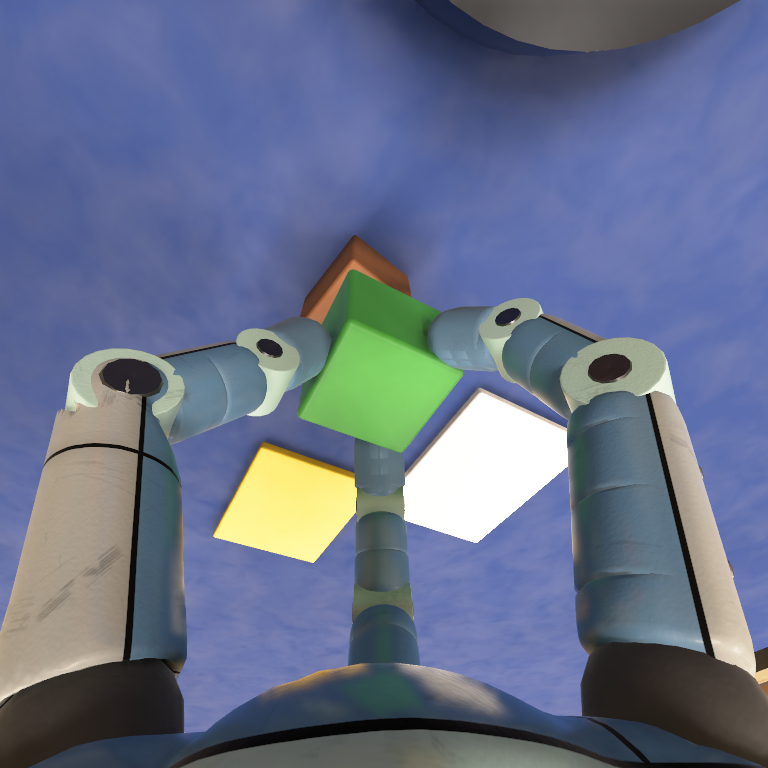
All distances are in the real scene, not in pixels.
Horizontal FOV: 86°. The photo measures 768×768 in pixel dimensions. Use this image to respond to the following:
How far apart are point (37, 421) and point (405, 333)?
0.312 m

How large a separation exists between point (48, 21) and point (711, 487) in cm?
53.2

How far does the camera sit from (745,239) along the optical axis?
235 mm

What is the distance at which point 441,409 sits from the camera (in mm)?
303

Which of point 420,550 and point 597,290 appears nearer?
point 597,290

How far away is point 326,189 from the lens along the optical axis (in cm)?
21.2

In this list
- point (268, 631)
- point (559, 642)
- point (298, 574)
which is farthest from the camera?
point (559, 642)

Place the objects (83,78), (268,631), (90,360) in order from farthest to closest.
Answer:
(268,631)
(83,78)
(90,360)

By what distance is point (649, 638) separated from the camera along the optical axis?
46mm

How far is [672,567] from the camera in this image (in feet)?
0.163

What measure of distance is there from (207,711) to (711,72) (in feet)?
3.086

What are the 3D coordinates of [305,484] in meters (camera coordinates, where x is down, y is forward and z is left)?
(0.082, 0.336, 0.064)

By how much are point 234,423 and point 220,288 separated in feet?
0.350

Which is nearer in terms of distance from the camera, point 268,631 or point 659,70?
point 659,70

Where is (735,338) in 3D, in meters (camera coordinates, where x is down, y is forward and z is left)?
(-0.030, 0.274, -0.234)

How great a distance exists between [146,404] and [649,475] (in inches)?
3.13

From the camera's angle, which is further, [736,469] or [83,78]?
[736,469]

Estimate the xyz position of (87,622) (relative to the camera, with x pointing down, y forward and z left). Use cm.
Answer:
(2.6, 4.5, 3.3)

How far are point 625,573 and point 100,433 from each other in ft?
0.249

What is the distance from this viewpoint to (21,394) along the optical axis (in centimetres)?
28.3

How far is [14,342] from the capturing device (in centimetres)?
25.9

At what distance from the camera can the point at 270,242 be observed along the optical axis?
0.745 ft

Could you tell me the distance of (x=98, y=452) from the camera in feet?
0.198
